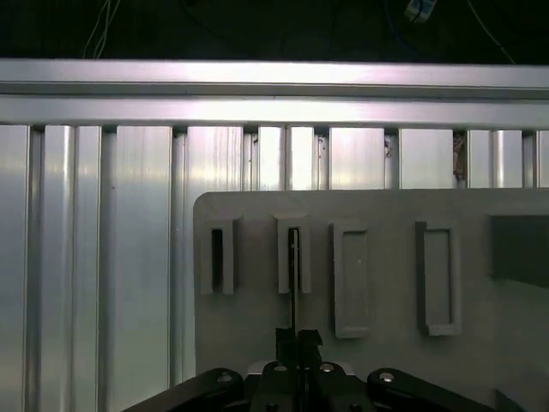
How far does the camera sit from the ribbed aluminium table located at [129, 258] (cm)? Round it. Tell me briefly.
That's 19 centimeters.

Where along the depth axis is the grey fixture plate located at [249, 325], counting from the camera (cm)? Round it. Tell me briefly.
It's roughly 18 centimeters from the lens.

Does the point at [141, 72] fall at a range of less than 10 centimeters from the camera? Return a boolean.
false

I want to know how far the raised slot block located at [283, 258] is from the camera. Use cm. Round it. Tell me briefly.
The depth is 17 centimeters.

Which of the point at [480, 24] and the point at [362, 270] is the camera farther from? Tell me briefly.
It would be the point at [480, 24].

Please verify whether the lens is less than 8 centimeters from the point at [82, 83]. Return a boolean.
false

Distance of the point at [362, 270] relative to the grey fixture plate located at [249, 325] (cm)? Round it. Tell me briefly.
About 7 centimeters.

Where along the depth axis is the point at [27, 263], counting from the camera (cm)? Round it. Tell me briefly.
Maybe 19 centimeters.

